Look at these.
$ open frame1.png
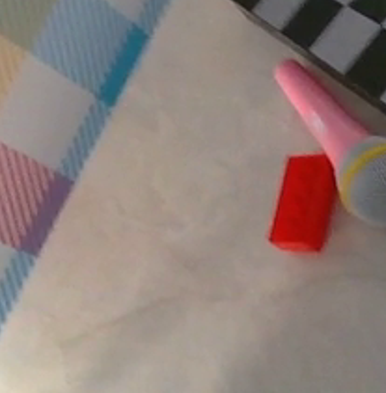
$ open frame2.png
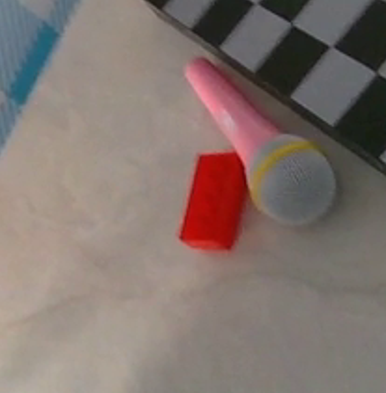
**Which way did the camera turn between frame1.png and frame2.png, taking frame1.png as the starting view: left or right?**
Right

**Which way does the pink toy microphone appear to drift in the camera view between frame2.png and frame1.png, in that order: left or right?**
Right

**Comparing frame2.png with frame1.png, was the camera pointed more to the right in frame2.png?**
Yes

